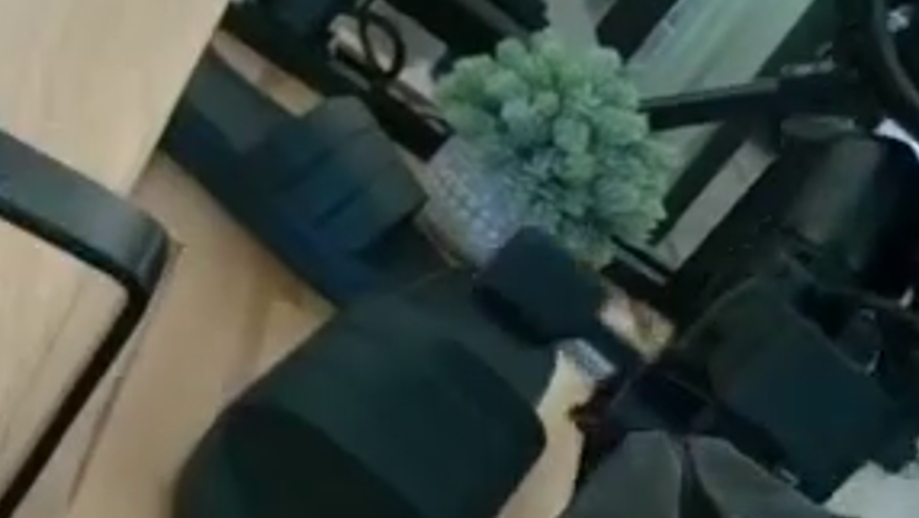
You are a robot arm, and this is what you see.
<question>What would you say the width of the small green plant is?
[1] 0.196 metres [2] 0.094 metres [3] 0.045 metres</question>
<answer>2</answer>
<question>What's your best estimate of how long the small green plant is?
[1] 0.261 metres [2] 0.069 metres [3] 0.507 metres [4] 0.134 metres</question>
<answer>4</answer>
